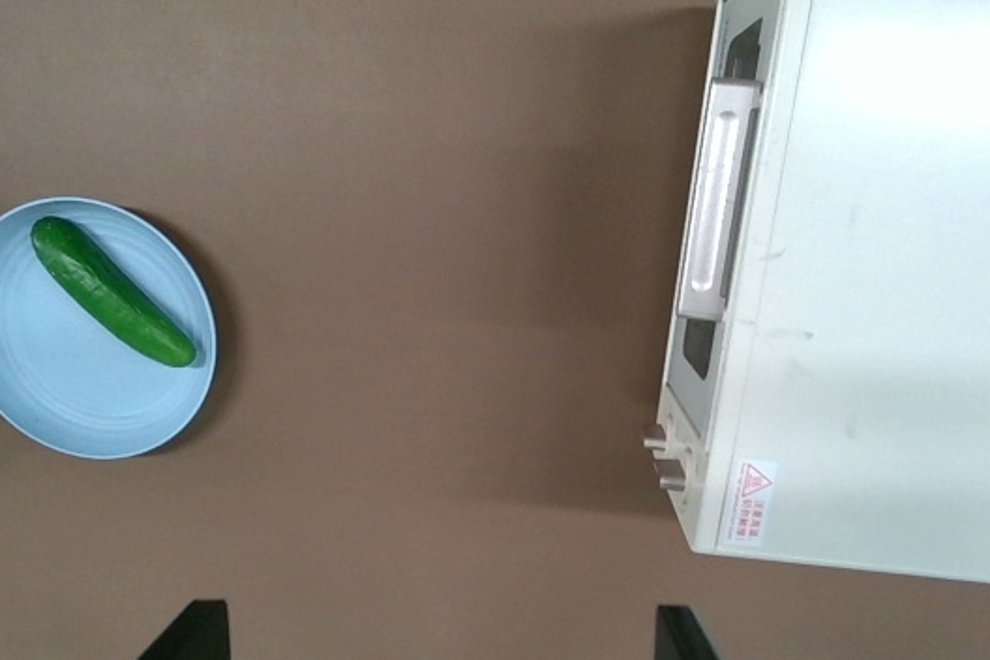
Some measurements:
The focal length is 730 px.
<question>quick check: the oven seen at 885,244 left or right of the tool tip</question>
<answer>Right</answer>
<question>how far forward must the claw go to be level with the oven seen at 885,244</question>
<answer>Approximately 247 millimeters</answer>
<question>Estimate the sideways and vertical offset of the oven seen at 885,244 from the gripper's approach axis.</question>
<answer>Right by 216 millimeters, up by 83 millimeters</answer>
